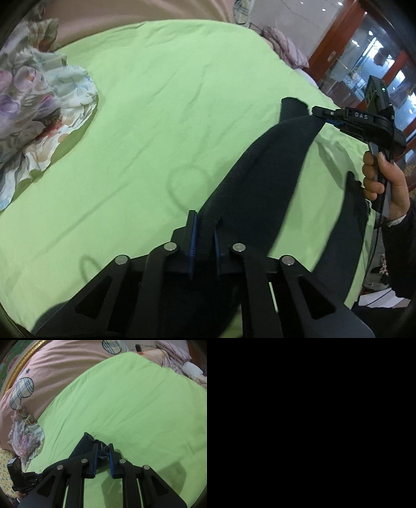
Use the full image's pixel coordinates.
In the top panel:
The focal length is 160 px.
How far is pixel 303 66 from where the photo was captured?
979 mm

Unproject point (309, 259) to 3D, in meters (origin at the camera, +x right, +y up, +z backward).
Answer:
(0.121, -0.098, -0.137)

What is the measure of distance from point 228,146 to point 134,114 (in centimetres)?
10.9

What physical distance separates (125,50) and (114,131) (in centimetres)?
15.3

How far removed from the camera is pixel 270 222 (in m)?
0.14

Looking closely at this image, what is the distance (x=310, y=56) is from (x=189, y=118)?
1.76 m

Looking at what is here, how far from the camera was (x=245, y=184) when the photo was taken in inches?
5.60

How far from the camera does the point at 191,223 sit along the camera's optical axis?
99 millimetres

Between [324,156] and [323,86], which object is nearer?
[324,156]

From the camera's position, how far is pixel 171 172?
0.468 ft

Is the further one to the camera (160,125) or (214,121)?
(214,121)

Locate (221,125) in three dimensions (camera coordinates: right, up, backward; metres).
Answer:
(0.020, 0.057, -0.179)

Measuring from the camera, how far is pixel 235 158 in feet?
0.55

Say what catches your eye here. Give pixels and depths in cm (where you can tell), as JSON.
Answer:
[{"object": "crumpled floral garment", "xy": [34, 112]}, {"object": "green bedsheet", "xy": [169, 117], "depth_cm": 16.3}]

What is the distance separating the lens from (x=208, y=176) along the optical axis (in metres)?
0.15

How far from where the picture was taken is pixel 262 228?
13.5 cm

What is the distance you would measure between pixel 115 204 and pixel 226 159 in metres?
0.12

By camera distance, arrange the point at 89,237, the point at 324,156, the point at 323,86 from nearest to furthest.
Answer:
the point at 89,237 → the point at 324,156 → the point at 323,86
